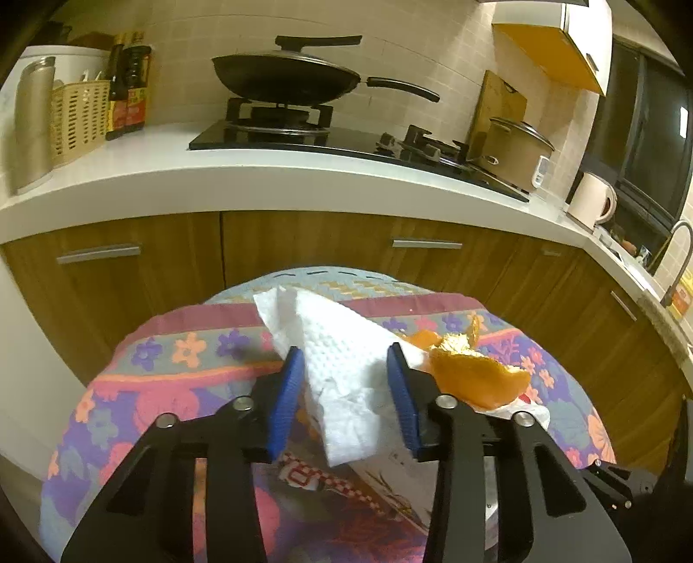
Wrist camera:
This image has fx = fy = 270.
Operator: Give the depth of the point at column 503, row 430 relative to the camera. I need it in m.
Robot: ~0.06 m
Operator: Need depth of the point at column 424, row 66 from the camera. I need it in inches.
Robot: ~26 in
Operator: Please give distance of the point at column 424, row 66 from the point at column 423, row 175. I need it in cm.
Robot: ~69 cm
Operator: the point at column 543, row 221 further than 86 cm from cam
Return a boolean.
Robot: False
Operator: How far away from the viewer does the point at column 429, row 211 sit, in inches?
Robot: ~14 in
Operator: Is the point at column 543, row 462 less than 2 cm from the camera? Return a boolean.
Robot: False
